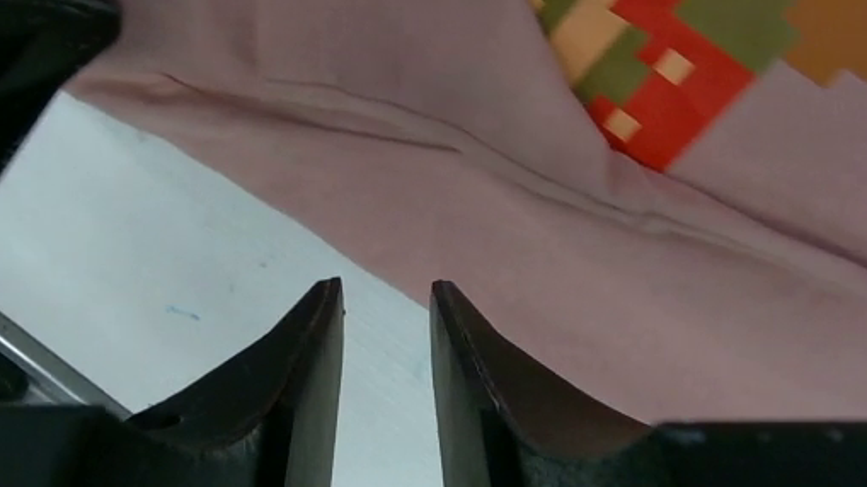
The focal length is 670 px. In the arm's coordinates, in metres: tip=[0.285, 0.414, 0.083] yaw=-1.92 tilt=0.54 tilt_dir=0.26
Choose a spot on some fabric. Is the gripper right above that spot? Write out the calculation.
Fabric: pixel (569, 53)
Spot straight below the gripper: (454, 185)
Gap right in the picture ≈ 0.030 m
Gap up in the picture ≈ 0.042 m
Picture right, in the arm's axes = (cos(yaw), sin(yaw)) = (cos(-1.92), sin(-1.92)) = (-0.342, -0.940)
Picture up, in the arm's axes = (-sin(yaw), cos(yaw)) = (0.940, -0.342)
Move = gap right × picture right + gap up × picture up = 0.030 × (-0.342, -0.940) + 0.042 × (0.940, -0.342) = (0.029, -0.043) m
Target = tip + move = (0.285, 0.414) + (0.029, -0.043) = (0.314, 0.371) m
Distance to move = √(0.029² + (-0.043)²) = 0.052 m
Lined up (within 0.02 m)? 0.052 ≥ 0.02, so no
